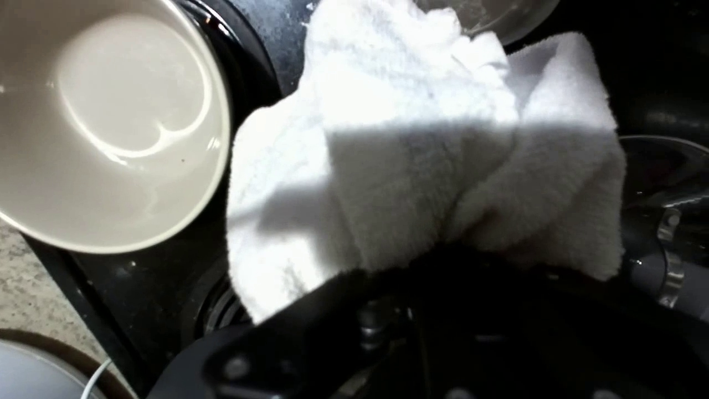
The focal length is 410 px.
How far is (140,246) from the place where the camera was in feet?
0.75

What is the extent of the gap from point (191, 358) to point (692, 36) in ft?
1.37

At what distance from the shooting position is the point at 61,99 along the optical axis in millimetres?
269

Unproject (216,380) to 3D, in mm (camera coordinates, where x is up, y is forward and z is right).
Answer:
(-35, 80, -28)

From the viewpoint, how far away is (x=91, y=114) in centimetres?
27.6

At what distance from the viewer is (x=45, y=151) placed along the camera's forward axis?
10.17 inches

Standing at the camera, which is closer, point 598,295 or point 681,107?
point 598,295

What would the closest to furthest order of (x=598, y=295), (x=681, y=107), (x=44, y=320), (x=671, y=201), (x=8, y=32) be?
(x=598, y=295), (x=8, y=32), (x=681, y=107), (x=671, y=201), (x=44, y=320)

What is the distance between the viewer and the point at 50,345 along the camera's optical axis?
40.8cm

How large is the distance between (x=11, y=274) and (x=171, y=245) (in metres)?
0.19

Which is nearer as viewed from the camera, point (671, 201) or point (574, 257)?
point (574, 257)

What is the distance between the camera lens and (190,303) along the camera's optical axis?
34.1 cm

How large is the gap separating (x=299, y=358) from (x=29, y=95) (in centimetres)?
27.0

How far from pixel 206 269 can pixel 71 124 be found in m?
0.14

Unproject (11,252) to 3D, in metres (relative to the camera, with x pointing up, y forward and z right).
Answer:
(-0.049, 0.379, -0.322)

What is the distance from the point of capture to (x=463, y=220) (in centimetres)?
12.4

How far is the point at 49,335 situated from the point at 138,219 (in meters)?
0.26

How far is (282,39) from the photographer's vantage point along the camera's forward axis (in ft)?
0.91

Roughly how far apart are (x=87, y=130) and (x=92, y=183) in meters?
0.04

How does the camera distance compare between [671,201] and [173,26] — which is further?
[671,201]

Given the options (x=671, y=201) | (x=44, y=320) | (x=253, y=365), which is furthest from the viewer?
(x=44, y=320)

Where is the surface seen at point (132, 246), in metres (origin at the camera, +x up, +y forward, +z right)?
(-0.026, 0.230, -0.128)

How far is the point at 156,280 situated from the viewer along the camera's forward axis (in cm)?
33.6
